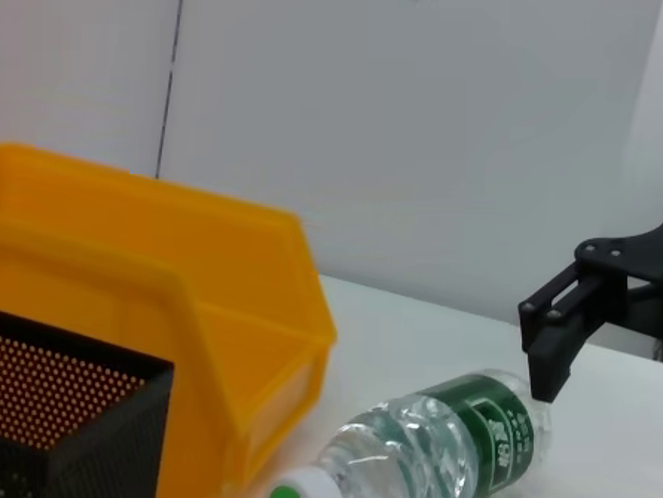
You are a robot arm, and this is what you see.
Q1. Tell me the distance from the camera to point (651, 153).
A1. 228.7 centimeters.

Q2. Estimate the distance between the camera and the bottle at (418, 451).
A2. 39.2 centimeters.

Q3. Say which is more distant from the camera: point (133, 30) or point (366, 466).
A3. Point (133, 30).

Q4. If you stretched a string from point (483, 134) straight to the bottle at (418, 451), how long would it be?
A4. 42.4 centimeters.

